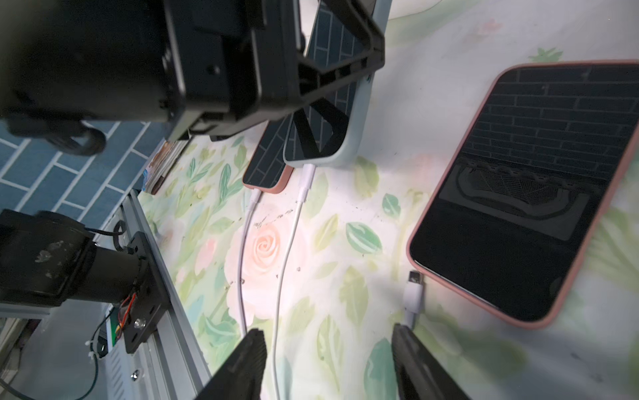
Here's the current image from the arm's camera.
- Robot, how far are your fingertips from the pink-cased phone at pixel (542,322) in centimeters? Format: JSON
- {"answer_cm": 10.3}
